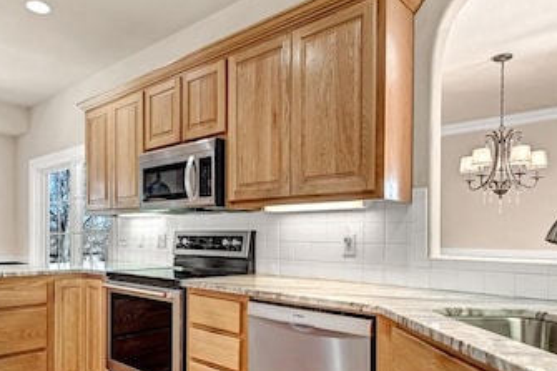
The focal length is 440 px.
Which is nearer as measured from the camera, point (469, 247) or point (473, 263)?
point (473, 263)

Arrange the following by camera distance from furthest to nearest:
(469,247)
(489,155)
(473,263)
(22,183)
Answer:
(469,247), (22,183), (489,155), (473,263)

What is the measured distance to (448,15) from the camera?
226 centimetres

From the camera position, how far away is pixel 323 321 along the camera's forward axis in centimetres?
174

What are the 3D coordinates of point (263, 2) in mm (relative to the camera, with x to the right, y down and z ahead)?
(-125, -1137, 3016)

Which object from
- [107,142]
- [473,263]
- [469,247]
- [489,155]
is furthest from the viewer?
[469,247]

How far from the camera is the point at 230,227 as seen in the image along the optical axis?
295 cm

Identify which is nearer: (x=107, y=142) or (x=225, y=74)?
(x=225, y=74)

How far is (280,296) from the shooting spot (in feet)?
6.15

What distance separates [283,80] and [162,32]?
1.63 metres

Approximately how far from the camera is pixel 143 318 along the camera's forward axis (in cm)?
246

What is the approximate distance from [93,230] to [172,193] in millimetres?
1913

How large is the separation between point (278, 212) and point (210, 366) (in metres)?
1.00

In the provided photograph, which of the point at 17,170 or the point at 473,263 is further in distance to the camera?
the point at 17,170

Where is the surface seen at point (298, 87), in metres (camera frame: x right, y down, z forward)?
(0.08, -0.46, 2.29)

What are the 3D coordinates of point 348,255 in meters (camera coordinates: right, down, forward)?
(0.36, 0.39, 2.42)

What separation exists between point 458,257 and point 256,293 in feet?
3.10

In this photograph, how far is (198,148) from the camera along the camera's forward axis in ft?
8.52

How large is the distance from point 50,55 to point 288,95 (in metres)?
2.58

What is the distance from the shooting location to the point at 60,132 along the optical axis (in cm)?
463

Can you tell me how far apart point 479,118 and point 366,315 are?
5.00 meters

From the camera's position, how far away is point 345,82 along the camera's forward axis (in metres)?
2.14

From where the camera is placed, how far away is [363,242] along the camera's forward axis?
2384mm
